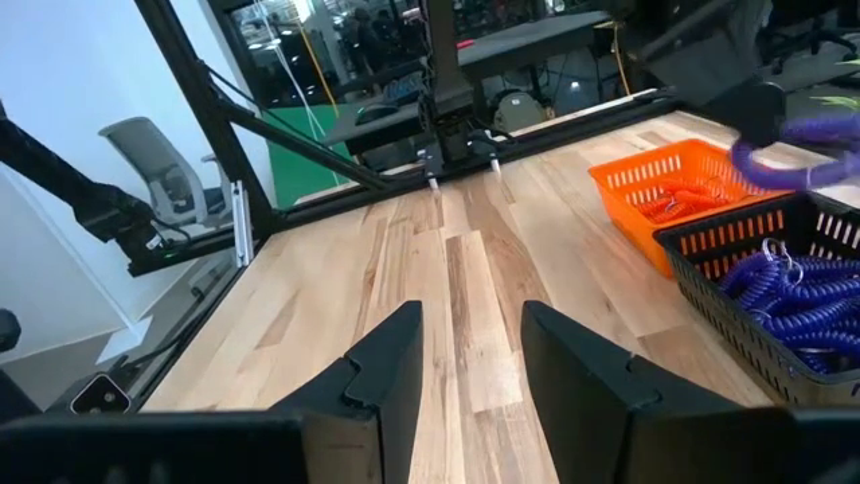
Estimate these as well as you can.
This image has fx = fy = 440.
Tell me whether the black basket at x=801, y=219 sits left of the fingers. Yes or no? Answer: No.
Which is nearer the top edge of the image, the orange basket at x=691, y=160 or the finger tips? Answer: The orange basket at x=691, y=160 is closer to the top edge than the finger tips.
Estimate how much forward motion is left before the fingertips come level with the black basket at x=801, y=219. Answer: Approx. 20 cm.
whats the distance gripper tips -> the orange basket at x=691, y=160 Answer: 42 cm from the fingertips.
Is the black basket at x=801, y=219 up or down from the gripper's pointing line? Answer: The gripper should go down.
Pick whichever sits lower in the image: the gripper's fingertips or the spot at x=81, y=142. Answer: The gripper's fingertips are lower in the image.
